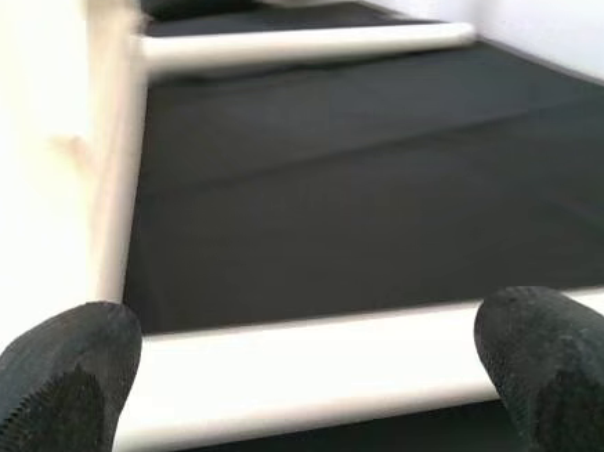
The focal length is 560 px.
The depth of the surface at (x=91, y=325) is 84 millimeters.
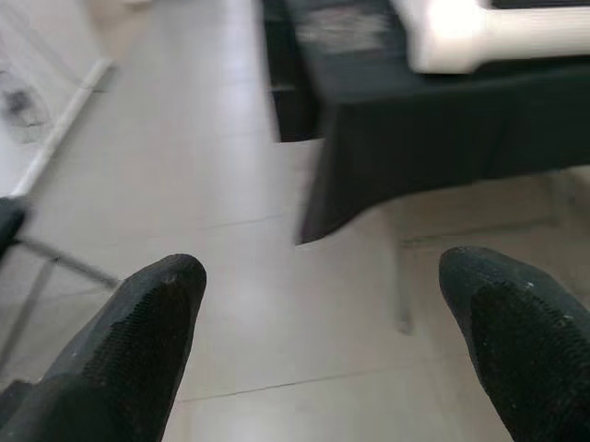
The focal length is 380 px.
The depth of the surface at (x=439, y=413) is 827 millimeters.
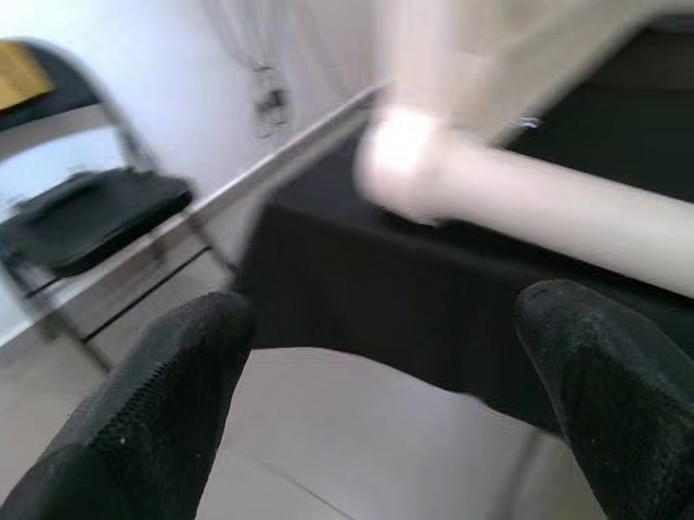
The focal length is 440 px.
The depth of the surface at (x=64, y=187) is 1003 millimeters.
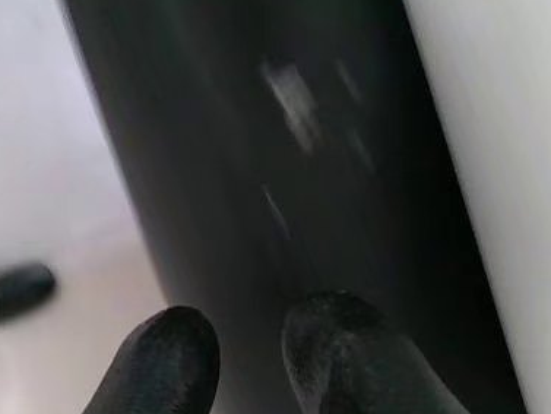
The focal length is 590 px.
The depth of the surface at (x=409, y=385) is 68 millimeters.
